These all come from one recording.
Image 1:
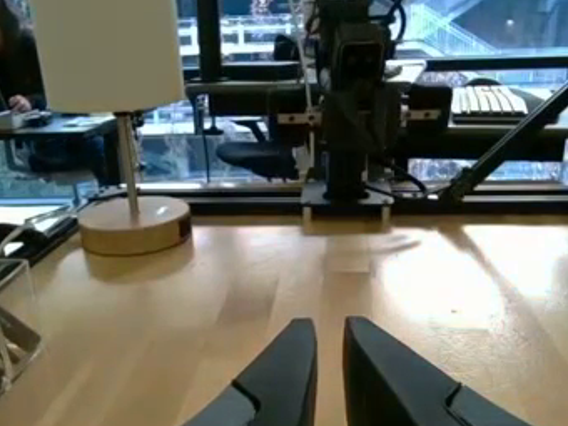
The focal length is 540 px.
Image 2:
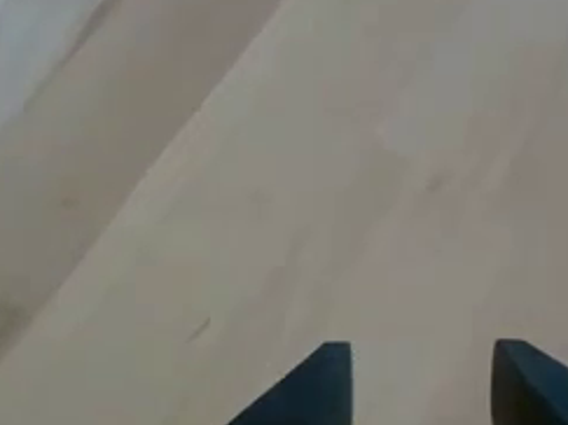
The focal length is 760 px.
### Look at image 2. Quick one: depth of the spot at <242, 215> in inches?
7.4 inches

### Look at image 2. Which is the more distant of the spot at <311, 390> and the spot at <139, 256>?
The spot at <139, 256>

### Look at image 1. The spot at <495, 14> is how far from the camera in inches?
115.0 inches

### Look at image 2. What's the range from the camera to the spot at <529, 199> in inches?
6.7 inches

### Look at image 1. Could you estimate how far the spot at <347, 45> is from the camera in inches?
22.2 inches

